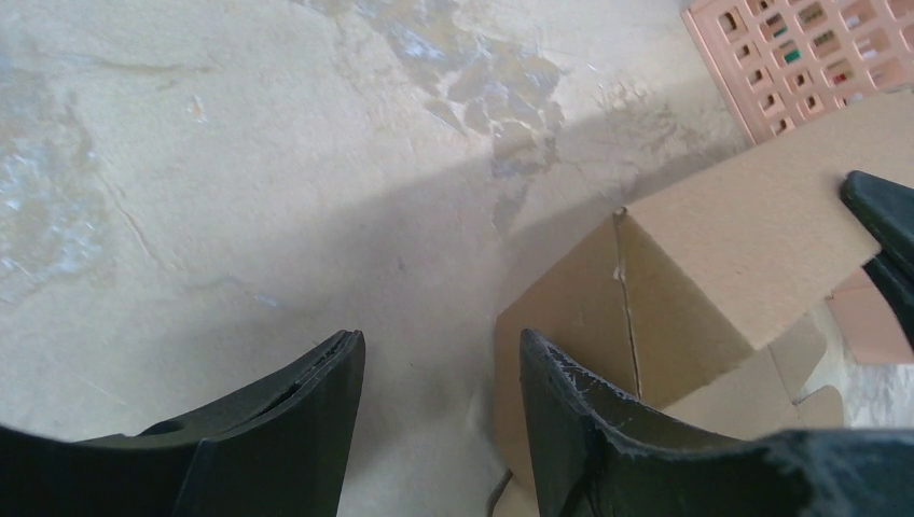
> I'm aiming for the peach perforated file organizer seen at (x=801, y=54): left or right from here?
right
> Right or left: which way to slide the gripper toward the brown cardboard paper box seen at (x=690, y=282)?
right
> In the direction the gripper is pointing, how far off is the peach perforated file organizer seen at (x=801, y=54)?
23.8 cm
